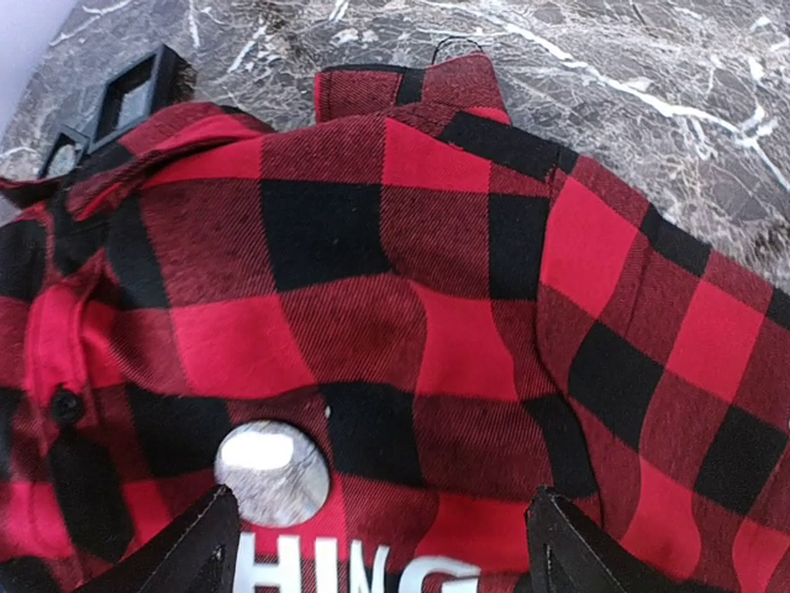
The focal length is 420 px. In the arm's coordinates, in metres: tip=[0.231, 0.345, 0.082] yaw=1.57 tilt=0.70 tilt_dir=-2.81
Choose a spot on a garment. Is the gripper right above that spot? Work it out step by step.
Garment: pixel (619, 379)
Going straight down, the gripper lands at: (412, 483)
Gap right in the image ≈ 0.072 m
Gap up in the image ≈ 0.030 m
Image right, in the arm's axes = (cos(yaw), sin(yaw)) = (cos(1.57), sin(1.57)) = (0.001, 1.000)
Image up, in the arm's axes = (-sin(yaw), cos(yaw)) = (-1.000, 0.001)
Move = gap right × image right + gap up × image up = 0.072 × (0.001, 1.000) + 0.030 × (-1.000, 0.001) = (-0.030, 0.072) m
New position = tip + move = (0.231, 0.345) + (-0.030, 0.072) = (0.201, 0.417) m
Length of the move = √((-0.030)² + 0.072²) = 0.078 m
Lined up (within 0.02 m)? 0.078 ≥ 0.02, so no
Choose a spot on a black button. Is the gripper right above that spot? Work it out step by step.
Black button: pixel (67, 408)
Going straight down, the gripper lands at: (412, 483)
Gap right in the image ≈ -0.110 m
Gap up in the image ≈ 0.019 m
Image right, in the arm's axes = (cos(yaw), sin(yaw)) = (cos(1.57), sin(1.57)) = (0.001, 1.000)
Image up, in the arm's axes = (-sin(yaw), cos(yaw)) = (-1.000, 0.001)
Move = gap right × image right + gap up × image up = -0.110 × (0.001, 1.000) + 0.019 × (-1.000, 0.001) = (-0.019, -0.110) m
New position = tip + move = (0.231, 0.345) + (-0.019, -0.110) = (0.212, 0.235) m
Length of the move = √((-0.019)² + (-0.110)²) = 0.112 m
Lined up (within 0.02 m)? 0.112 ≥ 0.02, so no
